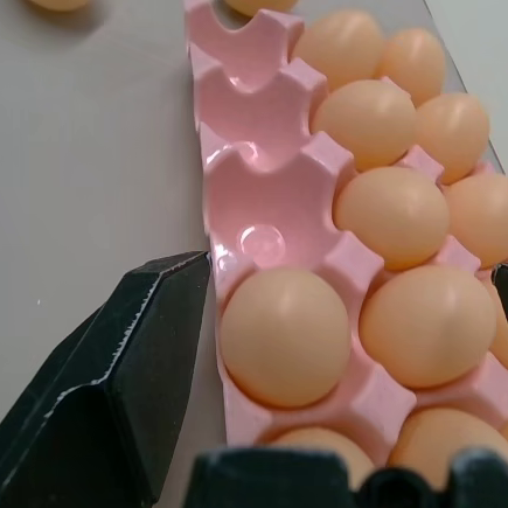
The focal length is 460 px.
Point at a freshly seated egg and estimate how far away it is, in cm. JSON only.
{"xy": [285, 334], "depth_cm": 12.2}
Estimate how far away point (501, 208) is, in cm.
18.7
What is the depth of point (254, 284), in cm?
13.1
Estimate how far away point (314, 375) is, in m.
0.126
